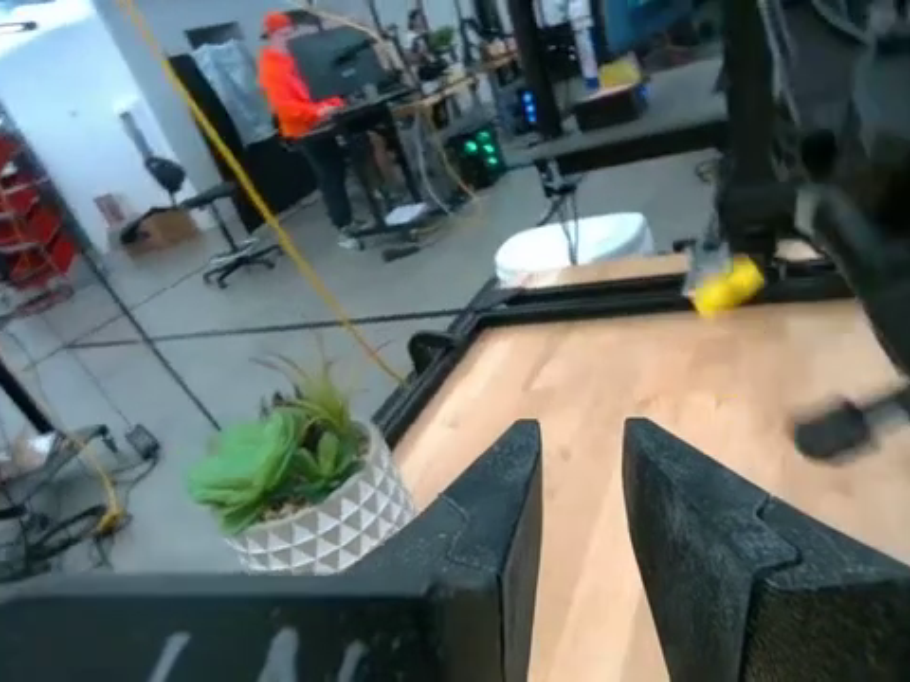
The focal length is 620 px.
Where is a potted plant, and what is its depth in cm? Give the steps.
Location: (296, 480)
Edge pixels: (224, 528), (368, 422)
Apparent size = √((368 − 224)² + (528 − 422)²) = 179 px
True size ≈ 12.1 cm
Distance = focal length × true size ÷ apparent size = 620 × 12.1 ÷ 179 = 41.9 cm
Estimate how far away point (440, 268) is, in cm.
385.2
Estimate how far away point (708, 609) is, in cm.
6.9
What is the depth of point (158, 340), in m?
4.145
